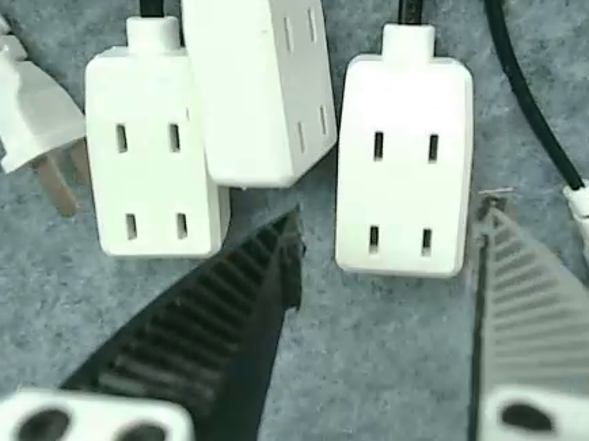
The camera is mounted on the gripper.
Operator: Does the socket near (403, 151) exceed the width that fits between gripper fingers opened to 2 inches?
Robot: No.
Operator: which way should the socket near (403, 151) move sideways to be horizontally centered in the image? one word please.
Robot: Left.
